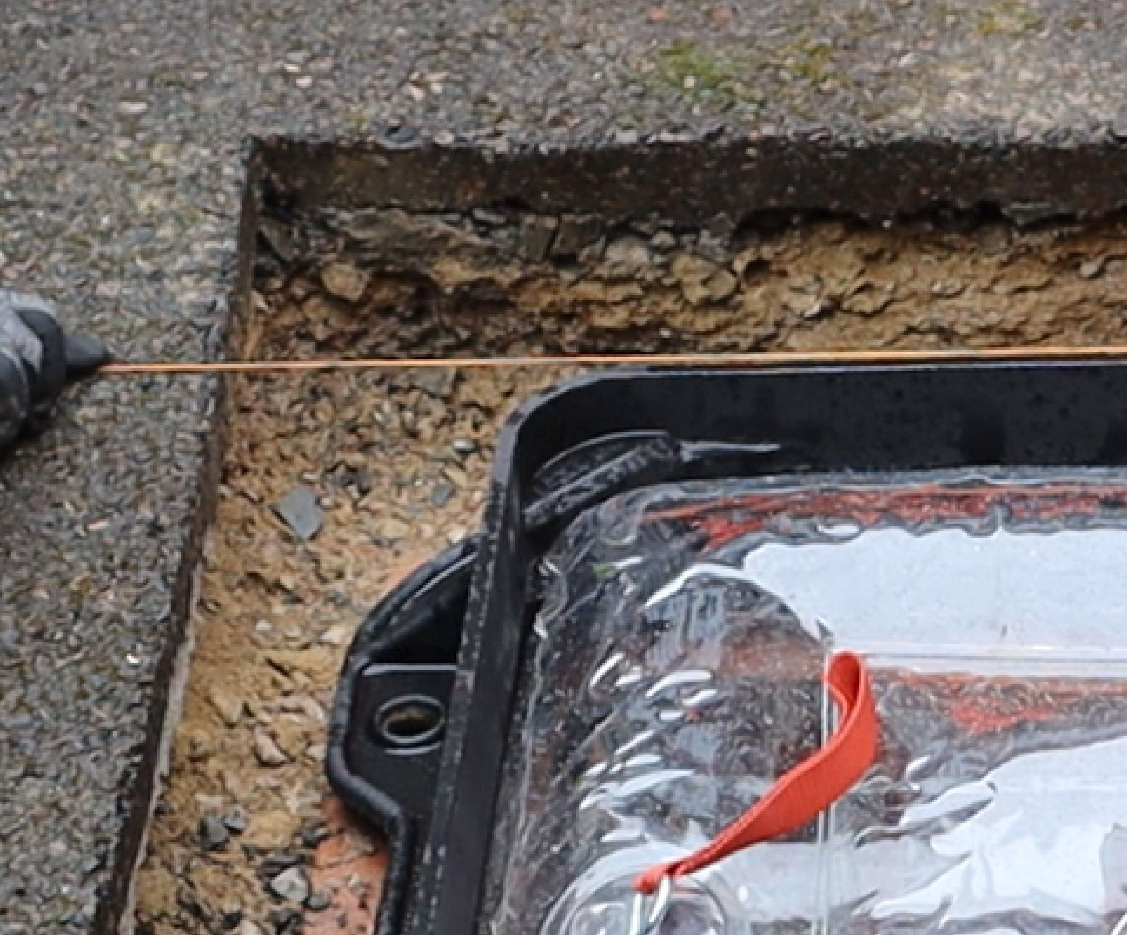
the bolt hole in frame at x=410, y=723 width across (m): 0.03
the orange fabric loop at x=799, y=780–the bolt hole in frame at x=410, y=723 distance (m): 0.31
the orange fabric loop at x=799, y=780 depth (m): 1.42
